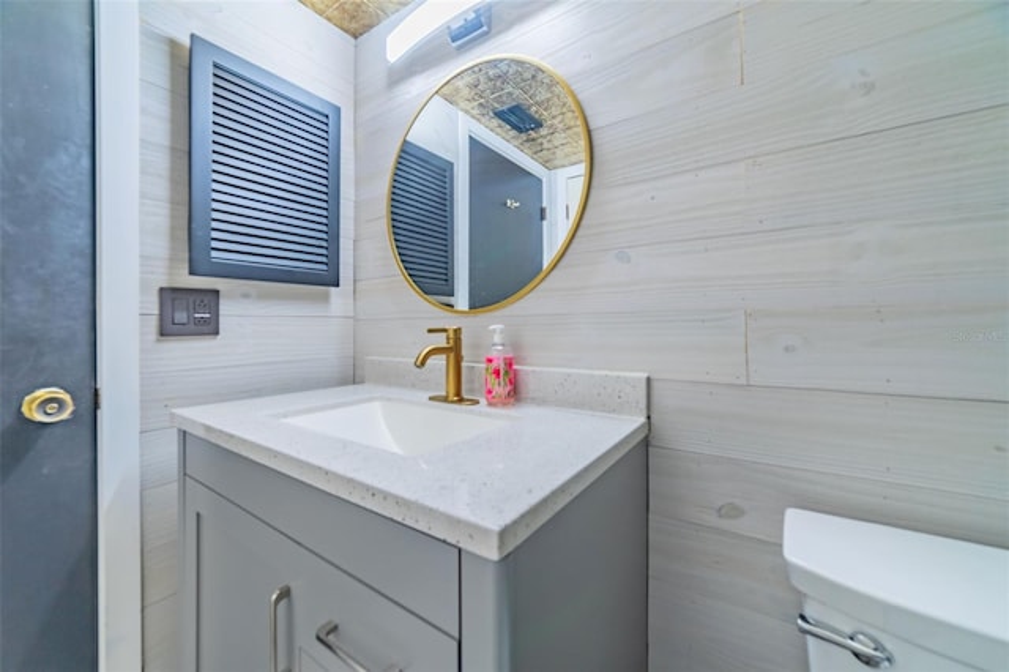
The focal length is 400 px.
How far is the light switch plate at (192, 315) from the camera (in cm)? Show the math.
Opposite edges: (159, 312), (219, 312)
Actual size ≈ 14.4 cm
Apparent size = 219 - 159 = 60 px
Distance = focal length × actual size / apparent size = 400 × 14.4 / 60 = 96.0 cm
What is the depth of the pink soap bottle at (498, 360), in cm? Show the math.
Opposite edges: (499, 324), (499, 406)
Actual size ≈ 18.5 cm
Apparent size = 406 - 324 = 82 px
Distance = focal length × actual size / apparent size = 400 × 18.5 / 82 = 90.2 cm
